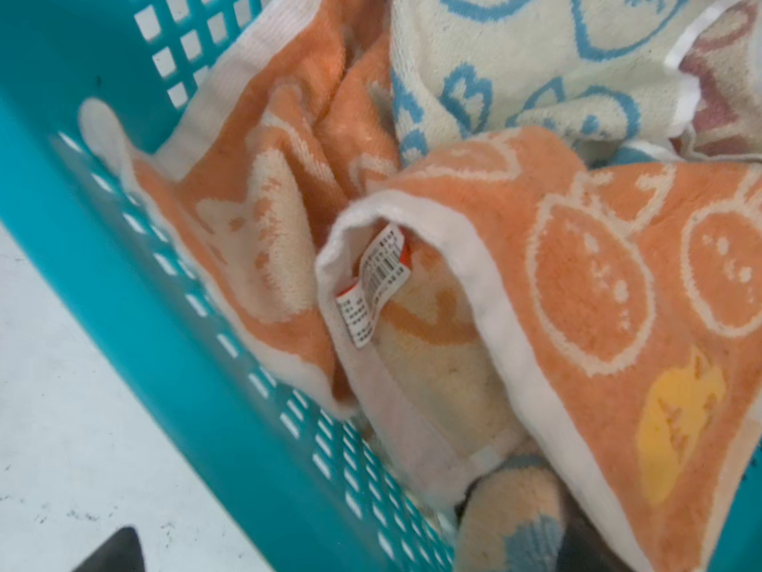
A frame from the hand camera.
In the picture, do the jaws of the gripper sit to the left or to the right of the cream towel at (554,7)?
Left.
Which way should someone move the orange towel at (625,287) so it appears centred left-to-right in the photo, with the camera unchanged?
Left.
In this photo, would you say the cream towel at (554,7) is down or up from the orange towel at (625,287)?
Up.
